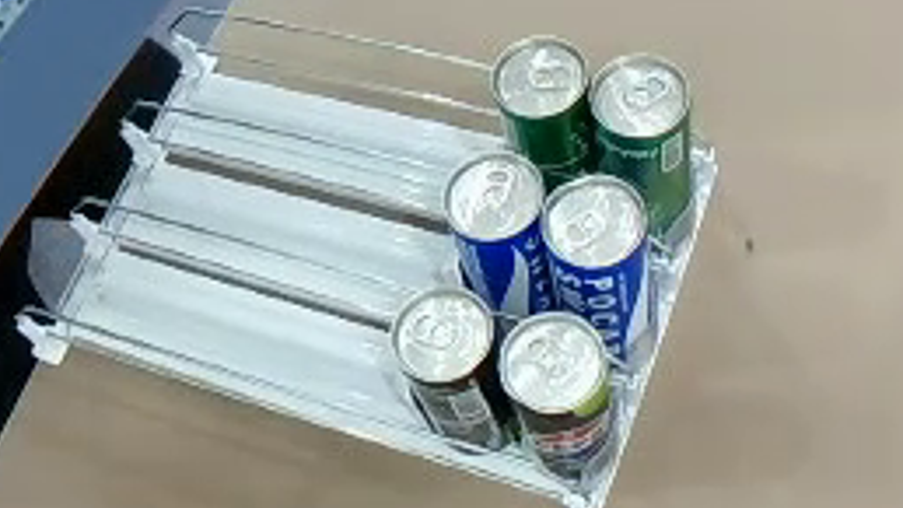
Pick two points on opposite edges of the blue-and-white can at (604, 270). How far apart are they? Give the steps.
Actual size ≈ 4.7 cm
Edge pixels: (554, 274), (648, 267)
Apparent size = √((648 − 554)² + (274 − 267)²) = 94 px
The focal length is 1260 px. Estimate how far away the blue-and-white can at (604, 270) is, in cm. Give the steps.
Distance from the camera = focal length × actual size / apparent size = 1260 × 4.7 / 94 = 63.0 cm
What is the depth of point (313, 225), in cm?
79.6
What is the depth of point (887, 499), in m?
0.66
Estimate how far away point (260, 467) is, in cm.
74.1
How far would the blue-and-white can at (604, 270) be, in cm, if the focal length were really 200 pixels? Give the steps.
Distance from the camera = focal length × actual size / apparent size = 200 × 4.7 / 94 = 10.0 cm
